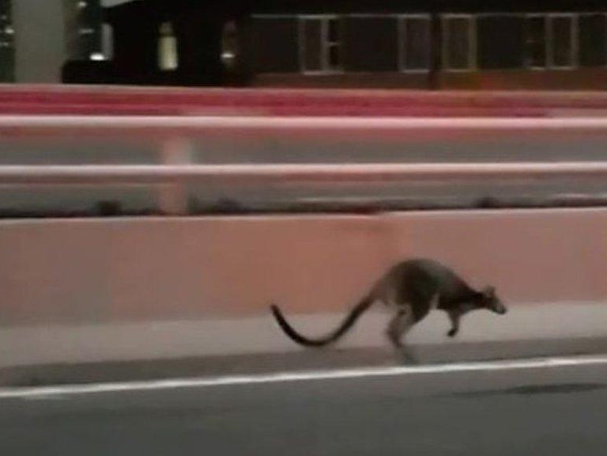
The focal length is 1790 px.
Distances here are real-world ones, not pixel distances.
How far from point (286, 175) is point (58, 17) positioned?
36.3 meters

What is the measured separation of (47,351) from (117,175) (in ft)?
3.90

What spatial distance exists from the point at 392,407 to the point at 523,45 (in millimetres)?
51407

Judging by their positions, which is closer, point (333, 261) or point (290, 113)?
point (333, 261)

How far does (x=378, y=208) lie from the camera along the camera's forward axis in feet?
37.2

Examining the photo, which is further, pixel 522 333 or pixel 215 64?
pixel 215 64

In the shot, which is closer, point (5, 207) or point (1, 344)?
point (1, 344)

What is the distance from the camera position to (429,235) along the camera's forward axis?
35.5 ft

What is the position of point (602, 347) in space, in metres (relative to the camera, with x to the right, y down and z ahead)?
(1.81, 0.72, 10.85)

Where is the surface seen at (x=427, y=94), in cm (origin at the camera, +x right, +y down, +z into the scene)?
(246, -265, 3559)

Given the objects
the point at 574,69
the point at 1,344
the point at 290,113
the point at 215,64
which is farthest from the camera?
the point at 574,69

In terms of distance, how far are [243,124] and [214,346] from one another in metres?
1.40

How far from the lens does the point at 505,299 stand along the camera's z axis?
10.9 m

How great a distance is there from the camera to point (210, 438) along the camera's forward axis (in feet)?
27.1

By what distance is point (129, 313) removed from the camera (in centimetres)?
1012

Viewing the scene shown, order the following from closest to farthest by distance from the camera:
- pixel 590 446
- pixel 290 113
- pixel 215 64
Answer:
pixel 590 446 → pixel 290 113 → pixel 215 64

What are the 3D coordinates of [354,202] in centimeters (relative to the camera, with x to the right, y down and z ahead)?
(35, -18, 1226)

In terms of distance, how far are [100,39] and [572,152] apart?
100 ft

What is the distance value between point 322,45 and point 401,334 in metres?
45.5

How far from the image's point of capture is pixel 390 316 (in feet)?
34.5

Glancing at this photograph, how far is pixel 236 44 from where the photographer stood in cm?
5348

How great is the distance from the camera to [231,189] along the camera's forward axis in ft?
46.7

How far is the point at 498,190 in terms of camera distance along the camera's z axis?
15.5 meters
